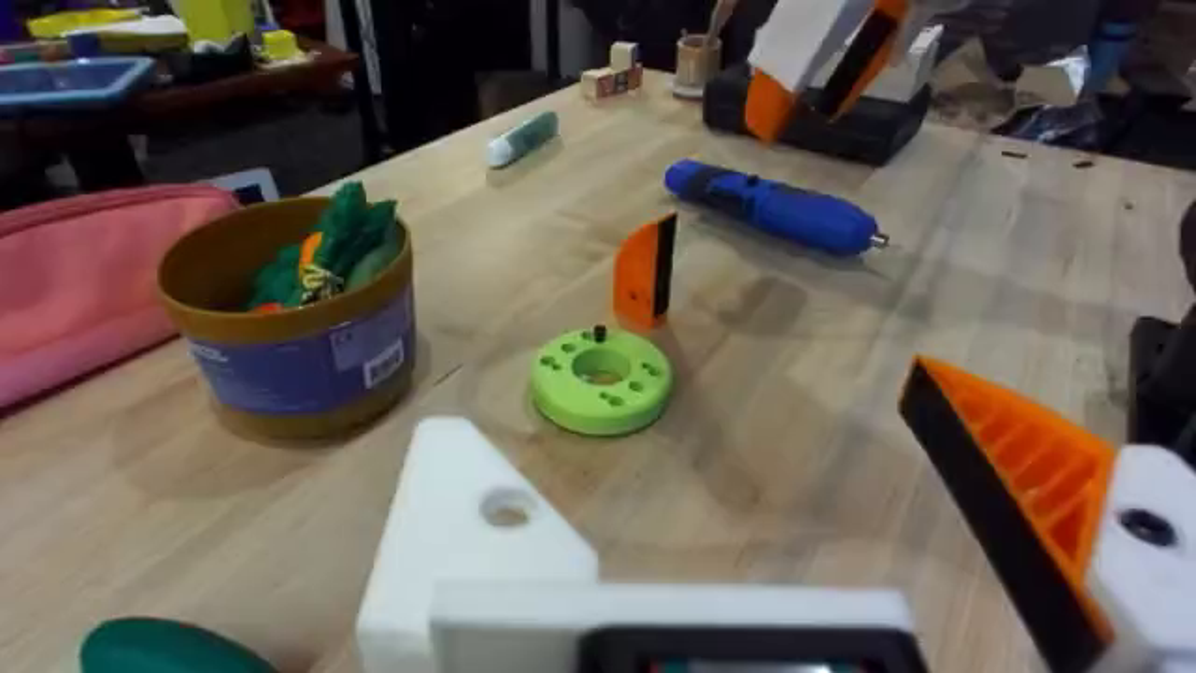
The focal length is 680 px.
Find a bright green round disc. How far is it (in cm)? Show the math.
Location: (600, 376)
Opposite edges: (531, 380), (671, 380)
Size in pixels = 671 - 531 = 140 px
True size ~ 8.6 cm
Depth = focal length * true size / size in pixels = 680 * 8.6 / 140 = 41.8 cm
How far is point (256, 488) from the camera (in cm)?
37.4
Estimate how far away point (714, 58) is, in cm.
92.3
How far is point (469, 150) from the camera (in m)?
0.785
